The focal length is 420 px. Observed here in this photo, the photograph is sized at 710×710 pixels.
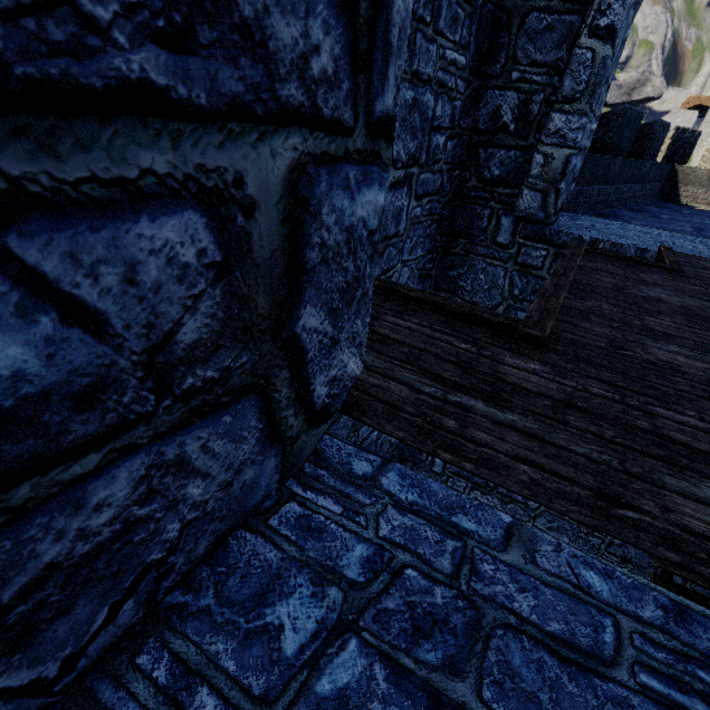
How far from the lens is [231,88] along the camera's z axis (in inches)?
27.5

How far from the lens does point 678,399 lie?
2111mm

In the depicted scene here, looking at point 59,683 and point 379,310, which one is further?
point 379,310

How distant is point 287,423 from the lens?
1.22 meters

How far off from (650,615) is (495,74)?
678cm

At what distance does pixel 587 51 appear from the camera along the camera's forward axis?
518 centimetres

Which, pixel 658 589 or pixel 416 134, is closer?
pixel 658 589

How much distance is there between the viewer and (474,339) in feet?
8.09

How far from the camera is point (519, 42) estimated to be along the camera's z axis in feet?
18.7

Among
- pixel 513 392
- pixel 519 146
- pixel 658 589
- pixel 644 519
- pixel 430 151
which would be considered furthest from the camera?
pixel 519 146

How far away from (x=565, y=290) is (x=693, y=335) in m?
0.92

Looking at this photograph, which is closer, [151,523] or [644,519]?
[151,523]

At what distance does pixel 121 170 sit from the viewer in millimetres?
587

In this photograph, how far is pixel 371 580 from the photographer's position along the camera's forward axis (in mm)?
1094

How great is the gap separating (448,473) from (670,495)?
7.88 m

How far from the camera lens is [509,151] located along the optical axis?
20.4ft

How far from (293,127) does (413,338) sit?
64.2 inches

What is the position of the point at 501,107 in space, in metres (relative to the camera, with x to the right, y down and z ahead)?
(2.10, -3.53, 6.07)

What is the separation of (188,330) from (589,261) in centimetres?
488

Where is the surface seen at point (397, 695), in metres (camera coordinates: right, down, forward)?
(0.09, 0.74, 0.87)

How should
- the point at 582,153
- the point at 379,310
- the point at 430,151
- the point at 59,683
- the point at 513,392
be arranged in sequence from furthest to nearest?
the point at 582,153, the point at 430,151, the point at 379,310, the point at 513,392, the point at 59,683

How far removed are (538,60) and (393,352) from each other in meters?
5.69

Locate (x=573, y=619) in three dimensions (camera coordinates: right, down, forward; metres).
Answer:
(0.58, 0.70, 1.05)
